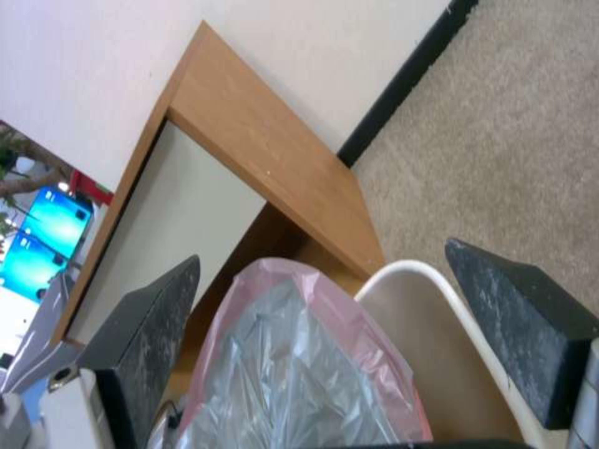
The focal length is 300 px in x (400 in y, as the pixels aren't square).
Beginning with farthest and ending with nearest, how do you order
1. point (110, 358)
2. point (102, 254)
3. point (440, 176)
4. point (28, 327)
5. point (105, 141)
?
point (28, 327), point (105, 141), point (440, 176), point (102, 254), point (110, 358)

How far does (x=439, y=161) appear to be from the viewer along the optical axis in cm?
60.0

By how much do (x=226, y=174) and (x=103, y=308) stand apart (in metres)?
0.273

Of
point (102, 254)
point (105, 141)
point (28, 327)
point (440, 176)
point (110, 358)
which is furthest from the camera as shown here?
point (28, 327)

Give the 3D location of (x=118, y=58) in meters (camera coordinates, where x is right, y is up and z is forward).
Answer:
(-0.386, 0.269, 0.637)

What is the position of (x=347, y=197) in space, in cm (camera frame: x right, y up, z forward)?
(9.8, 5.0, 65.6)

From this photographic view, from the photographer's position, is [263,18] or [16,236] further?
[16,236]

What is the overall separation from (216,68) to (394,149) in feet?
1.370

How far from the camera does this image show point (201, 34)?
1.803 ft

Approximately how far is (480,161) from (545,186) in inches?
4.40

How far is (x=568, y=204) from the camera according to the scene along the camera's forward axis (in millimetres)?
405

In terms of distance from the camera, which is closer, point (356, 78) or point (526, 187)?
point (526, 187)

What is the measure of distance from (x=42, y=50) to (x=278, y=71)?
1.577ft

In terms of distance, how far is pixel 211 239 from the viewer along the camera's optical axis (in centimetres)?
45.0

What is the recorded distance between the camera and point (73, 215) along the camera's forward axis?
17.909 feet

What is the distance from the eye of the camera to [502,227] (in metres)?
0.462

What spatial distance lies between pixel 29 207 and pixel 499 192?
673.9 cm

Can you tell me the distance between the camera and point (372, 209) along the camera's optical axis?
0.700 m

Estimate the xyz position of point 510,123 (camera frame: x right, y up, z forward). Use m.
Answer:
(0.351, 0.134, 0.515)

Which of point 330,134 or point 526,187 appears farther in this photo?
point 330,134

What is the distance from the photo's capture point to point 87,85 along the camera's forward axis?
65.5 centimetres

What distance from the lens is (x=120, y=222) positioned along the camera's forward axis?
41.2 cm

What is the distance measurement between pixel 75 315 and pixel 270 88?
500 mm
